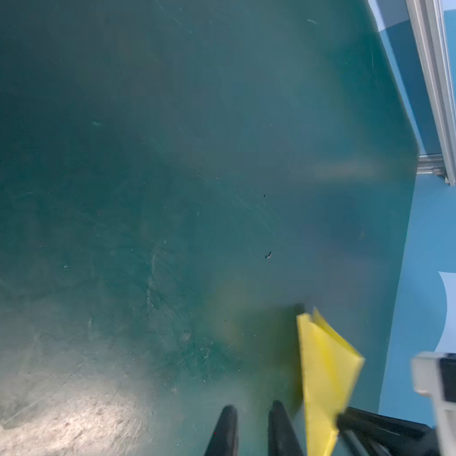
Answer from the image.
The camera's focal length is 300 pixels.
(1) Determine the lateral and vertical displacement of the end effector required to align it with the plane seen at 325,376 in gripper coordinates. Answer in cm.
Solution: Aligning the claw with the plane seen at 325,376 in the tool frame takes 9 cm right and 21 cm down.
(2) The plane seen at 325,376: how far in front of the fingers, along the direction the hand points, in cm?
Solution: The axial distance from the jaws to the plane seen at 325,376 is 18 cm.
